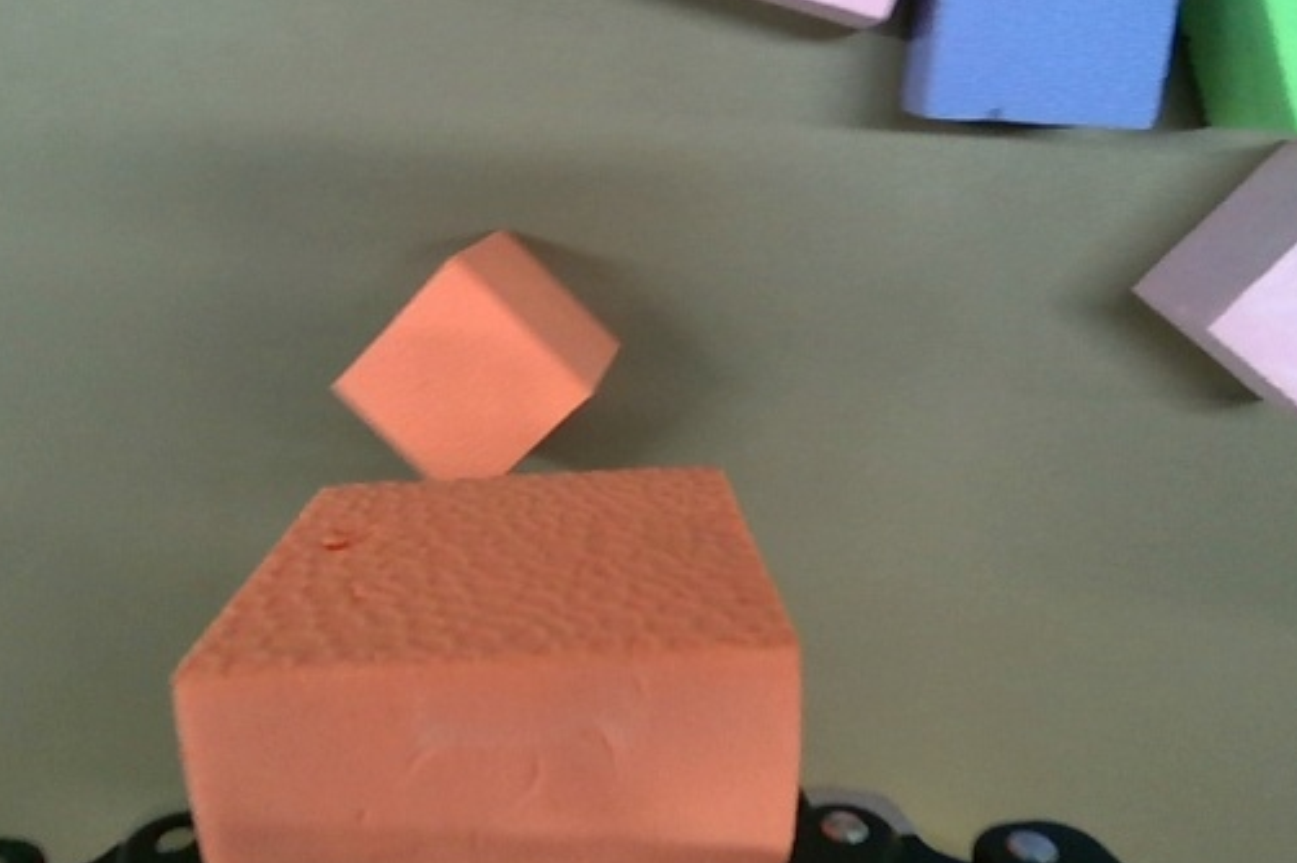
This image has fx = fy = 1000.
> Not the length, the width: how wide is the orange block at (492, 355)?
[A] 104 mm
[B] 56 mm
B
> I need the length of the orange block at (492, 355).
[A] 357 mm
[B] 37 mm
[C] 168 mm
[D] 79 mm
D
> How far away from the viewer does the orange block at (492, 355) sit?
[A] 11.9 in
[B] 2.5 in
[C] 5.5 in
A
